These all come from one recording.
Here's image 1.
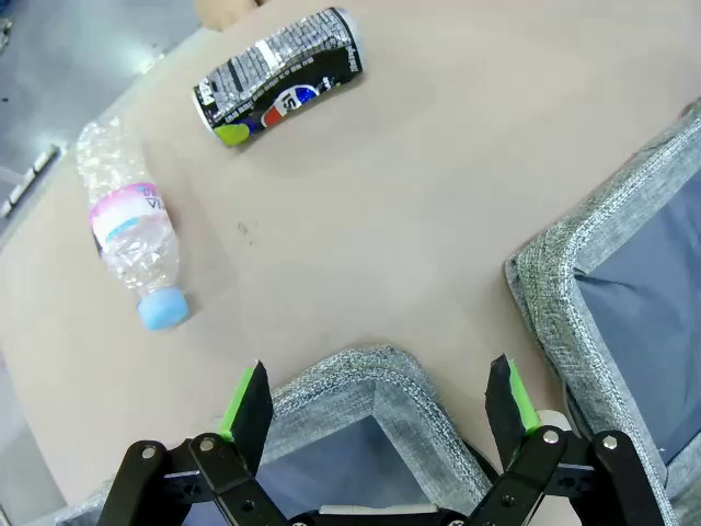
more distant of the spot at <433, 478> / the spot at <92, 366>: The spot at <92, 366>
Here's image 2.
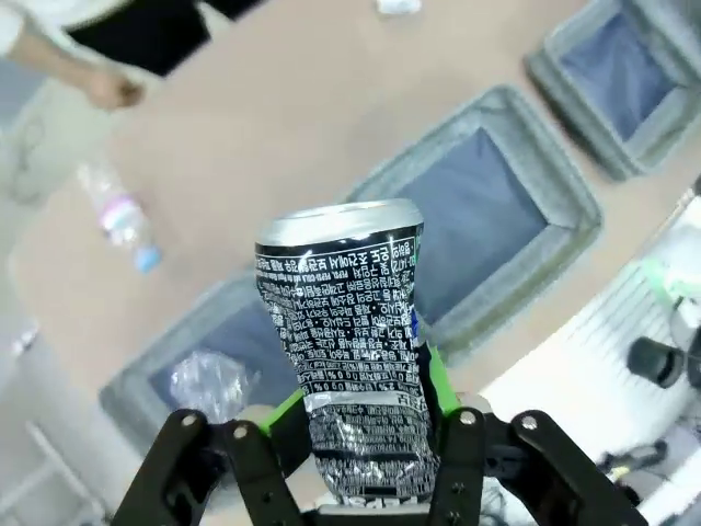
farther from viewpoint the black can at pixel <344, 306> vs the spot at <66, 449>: The spot at <66, 449>
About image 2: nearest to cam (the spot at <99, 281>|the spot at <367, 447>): The spot at <367, 447>
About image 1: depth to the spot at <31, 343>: 28.8 cm
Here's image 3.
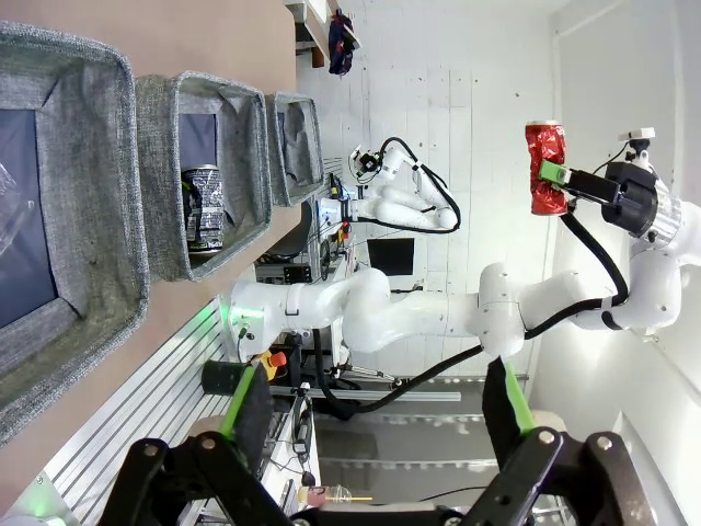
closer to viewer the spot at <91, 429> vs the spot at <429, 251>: The spot at <91, 429>
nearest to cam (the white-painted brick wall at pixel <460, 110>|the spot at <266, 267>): The spot at <266, 267>
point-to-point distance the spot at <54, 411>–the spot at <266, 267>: 184.8 cm
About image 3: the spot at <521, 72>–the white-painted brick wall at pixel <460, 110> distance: 71.5 cm
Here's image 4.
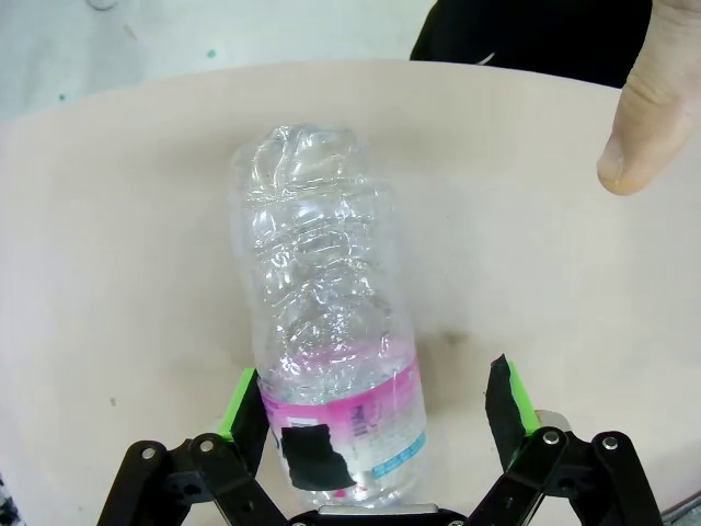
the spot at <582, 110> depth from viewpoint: 15.3 cm
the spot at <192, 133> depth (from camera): 14.7 cm
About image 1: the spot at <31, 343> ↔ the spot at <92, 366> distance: 10.0 cm
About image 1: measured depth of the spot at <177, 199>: 27.1 cm
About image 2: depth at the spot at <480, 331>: 44.9 cm
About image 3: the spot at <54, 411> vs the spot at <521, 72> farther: The spot at <521, 72>
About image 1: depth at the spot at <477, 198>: 23.7 cm
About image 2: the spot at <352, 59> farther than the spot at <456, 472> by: 37.0 cm
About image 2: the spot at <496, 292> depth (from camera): 47.9 cm
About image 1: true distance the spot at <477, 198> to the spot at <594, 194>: 8.2 cm
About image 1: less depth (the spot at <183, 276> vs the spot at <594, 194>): The spot at <594, 194>
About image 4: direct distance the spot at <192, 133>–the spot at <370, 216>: 8.5 cm
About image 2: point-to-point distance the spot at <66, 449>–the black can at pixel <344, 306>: 211.9 cm
